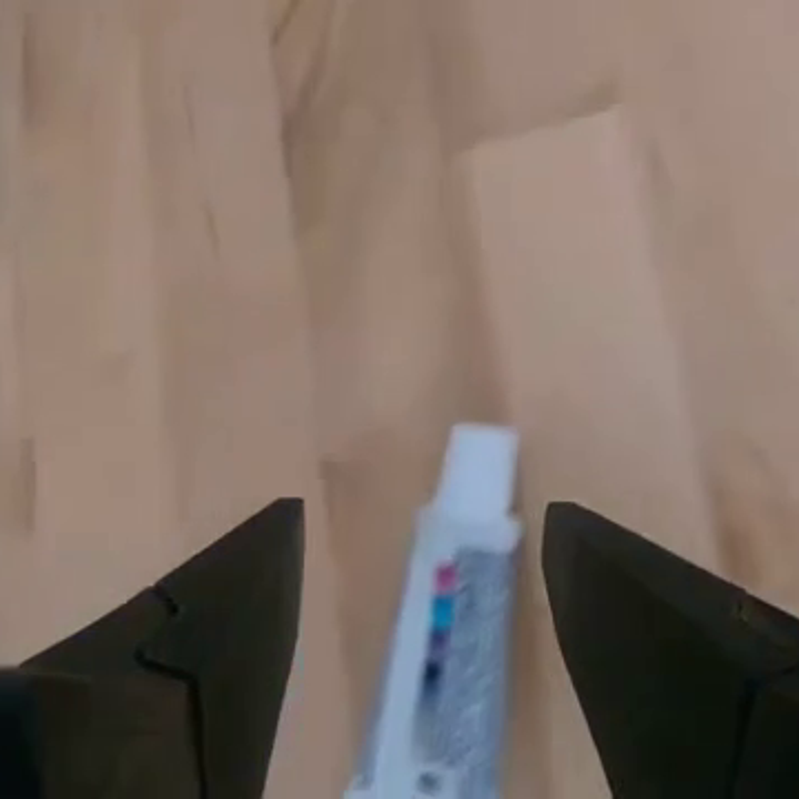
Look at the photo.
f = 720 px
If you scatter-plot the objects' pixel coordinates on matplotlib's default y-up axes without inverting them, which of the tube or the white cap at (480, 456) is plotted lower? Answer in JSON.
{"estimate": "the white cap"}

Scanning this photo from bottom to top, which of the tube or the white cap at (480, 456) do you reach last? Answer in JSON.
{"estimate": "the white cap"}

